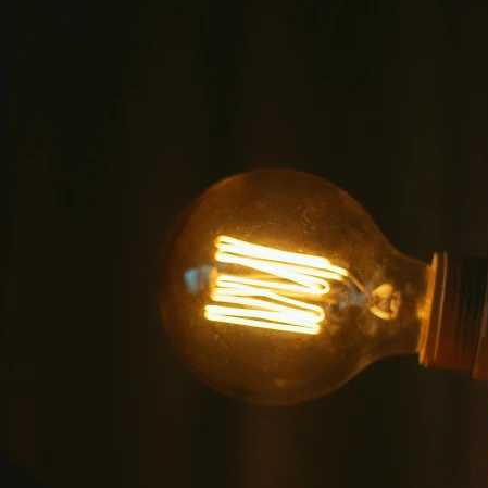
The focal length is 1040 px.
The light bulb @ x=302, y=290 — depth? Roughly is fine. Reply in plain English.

Estimated at 0.35 m.

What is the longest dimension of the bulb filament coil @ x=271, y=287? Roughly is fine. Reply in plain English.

Best guess, 0.05 m.

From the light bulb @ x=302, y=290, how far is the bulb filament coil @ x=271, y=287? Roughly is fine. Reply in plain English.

Somewhere around 0.01 m.

